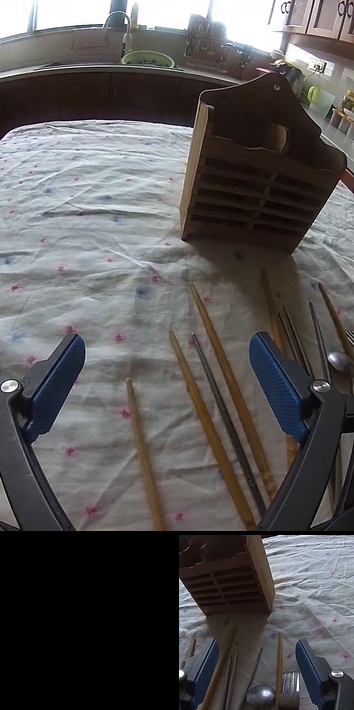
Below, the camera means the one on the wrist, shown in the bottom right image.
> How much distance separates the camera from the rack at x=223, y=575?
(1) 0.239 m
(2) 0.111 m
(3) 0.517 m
1
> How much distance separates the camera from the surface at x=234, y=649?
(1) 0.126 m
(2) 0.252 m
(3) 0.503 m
2
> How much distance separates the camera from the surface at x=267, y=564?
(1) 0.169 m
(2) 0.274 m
2
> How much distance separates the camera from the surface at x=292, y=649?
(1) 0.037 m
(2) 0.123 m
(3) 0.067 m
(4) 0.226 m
4
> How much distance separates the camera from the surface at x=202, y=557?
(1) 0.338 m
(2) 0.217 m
2
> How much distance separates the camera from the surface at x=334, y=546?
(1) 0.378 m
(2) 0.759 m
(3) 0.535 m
1
